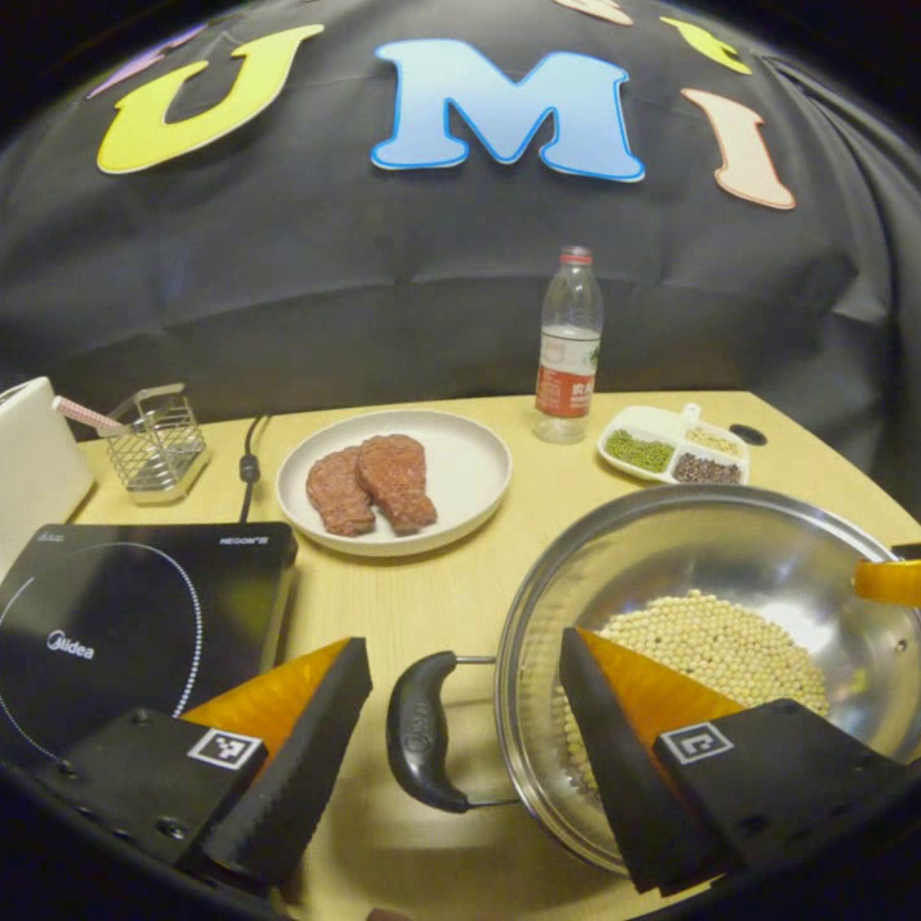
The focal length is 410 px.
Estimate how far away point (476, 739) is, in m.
0.178
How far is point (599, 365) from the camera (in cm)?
51.9
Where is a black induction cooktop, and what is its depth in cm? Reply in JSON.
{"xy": [133, 618], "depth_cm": 17.8}
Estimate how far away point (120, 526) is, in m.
0.253
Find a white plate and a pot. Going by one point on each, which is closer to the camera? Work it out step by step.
White plate: pixel (470, 458), depth: about 40.3 cm
Pot: pixel (737, 541), depth: about 22.1 cm
Comparison: 22.1 < 40.3
Answer: pot
